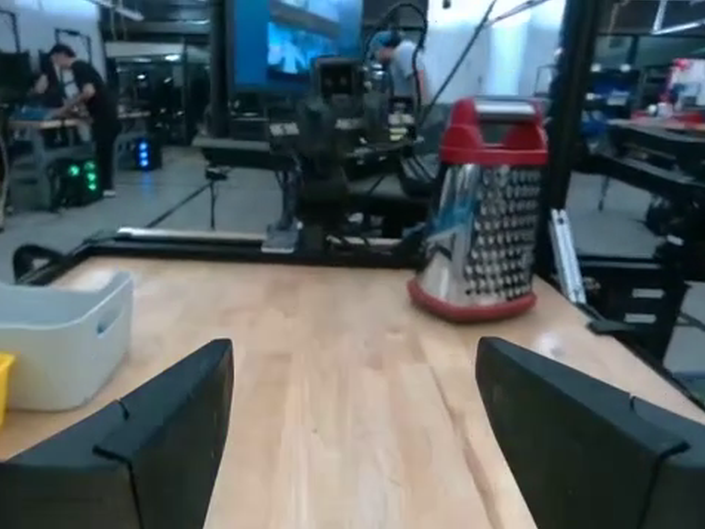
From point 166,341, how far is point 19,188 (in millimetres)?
4240

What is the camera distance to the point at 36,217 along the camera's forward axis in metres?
3.662

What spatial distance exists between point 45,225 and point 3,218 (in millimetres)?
414

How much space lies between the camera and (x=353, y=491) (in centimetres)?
32.4

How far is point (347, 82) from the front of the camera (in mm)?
585

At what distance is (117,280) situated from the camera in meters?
0.463

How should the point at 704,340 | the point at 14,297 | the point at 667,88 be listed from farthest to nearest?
the point at 667,88 > the point at 704,340 > the point at 14,297

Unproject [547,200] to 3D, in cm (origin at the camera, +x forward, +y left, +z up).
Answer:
(74.5, -28.9, 9.5)

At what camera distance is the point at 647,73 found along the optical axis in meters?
4.428

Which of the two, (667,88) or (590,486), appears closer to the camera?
(590,486)

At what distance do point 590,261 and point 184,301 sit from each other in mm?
639

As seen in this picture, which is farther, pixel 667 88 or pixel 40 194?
pixel 667 88

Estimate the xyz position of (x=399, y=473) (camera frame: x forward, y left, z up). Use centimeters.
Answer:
(34.5, -3.3, -15.0)

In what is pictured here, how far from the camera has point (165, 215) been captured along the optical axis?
12.659 ft

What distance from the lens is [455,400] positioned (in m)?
0.438

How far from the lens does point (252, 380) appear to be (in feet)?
1.448

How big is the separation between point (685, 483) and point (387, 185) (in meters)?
1.058

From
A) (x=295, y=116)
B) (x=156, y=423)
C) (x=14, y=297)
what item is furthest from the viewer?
(x=295, y=116)

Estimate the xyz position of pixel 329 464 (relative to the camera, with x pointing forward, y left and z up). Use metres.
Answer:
(0.346, 0.017, -0.145)

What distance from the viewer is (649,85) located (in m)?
4.419

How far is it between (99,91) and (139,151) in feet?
3.018

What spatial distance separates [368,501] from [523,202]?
399 millimetres

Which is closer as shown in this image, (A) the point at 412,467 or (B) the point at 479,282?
(A) the point at 412,467
